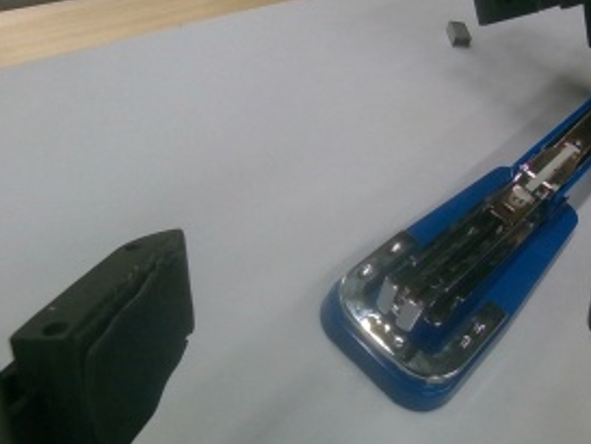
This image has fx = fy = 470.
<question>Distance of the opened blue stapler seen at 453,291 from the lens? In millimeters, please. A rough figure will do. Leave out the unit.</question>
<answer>158</answer>
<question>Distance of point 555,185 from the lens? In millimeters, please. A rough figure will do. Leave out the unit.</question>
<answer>196</answer>
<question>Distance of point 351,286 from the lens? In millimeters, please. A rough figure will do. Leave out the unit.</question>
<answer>171</answer>
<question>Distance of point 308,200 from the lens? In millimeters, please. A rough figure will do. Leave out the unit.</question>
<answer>221</answer>
